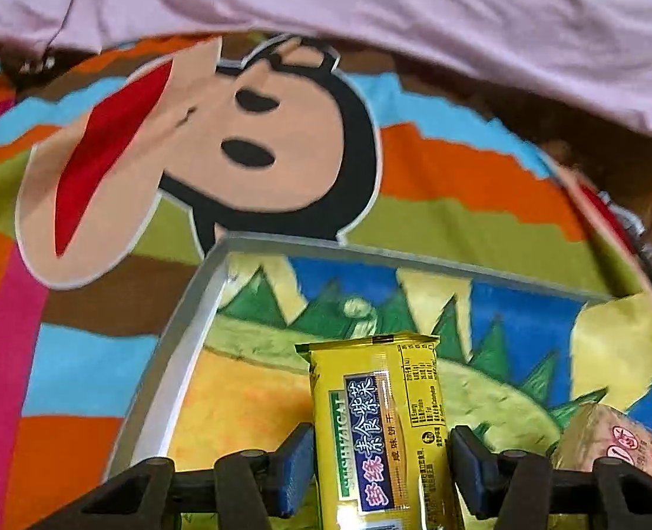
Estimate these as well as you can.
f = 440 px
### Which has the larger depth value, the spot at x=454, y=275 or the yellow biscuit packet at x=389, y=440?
spot at x=454, y=275

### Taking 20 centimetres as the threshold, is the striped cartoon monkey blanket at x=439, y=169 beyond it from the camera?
Yes

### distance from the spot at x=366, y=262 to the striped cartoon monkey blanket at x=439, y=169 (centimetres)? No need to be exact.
14

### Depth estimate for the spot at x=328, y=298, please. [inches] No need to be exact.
12

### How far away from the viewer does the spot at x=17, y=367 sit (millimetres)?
187

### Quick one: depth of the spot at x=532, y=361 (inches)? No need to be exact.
11

